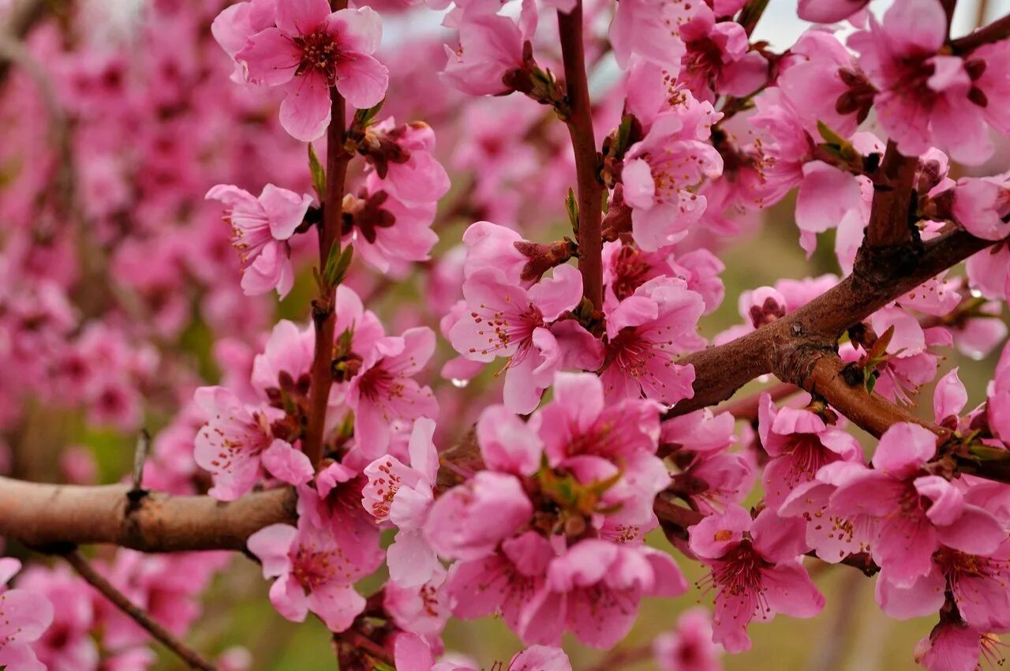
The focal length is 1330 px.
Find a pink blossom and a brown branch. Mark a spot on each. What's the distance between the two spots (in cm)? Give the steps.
Pink blossom: pixel (597, 591), depth ≈ 27.6 cm
Brown branch: pixel (327, 291), depth ≈ 36.3 cm
Difference across the image ≈ 9.4 cm
Depth difference = 36.3 − 27.6 = 8.7 cm
Straight-line distance = √(difference across the image² + depth difference²) = √(9.4² + 8.7²) = 12.8 cm
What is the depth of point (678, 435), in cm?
34.9
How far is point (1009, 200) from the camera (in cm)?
30.8
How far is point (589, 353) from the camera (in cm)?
32.1
